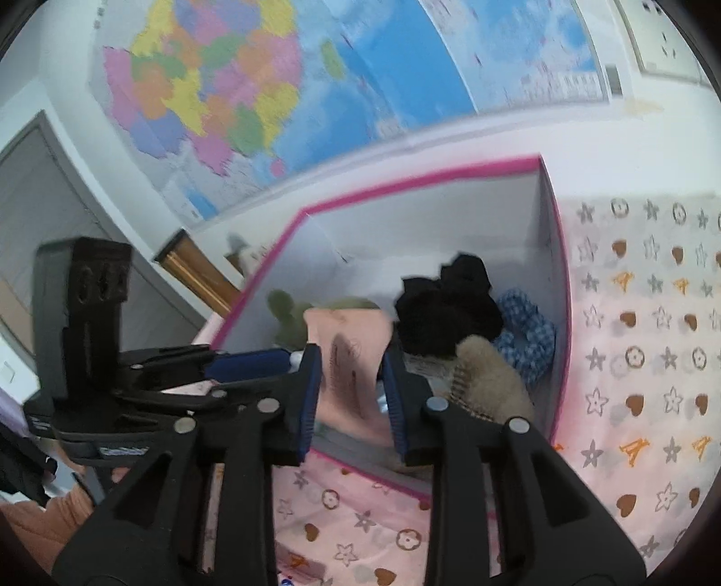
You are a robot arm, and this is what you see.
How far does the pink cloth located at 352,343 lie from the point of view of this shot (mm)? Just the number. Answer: 120
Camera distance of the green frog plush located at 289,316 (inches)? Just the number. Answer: 10.7
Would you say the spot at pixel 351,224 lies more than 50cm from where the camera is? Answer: no
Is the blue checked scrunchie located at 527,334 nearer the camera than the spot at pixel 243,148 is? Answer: yes
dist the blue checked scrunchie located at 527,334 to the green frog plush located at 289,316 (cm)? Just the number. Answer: 21.6
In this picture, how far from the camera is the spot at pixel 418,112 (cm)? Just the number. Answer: 21.8
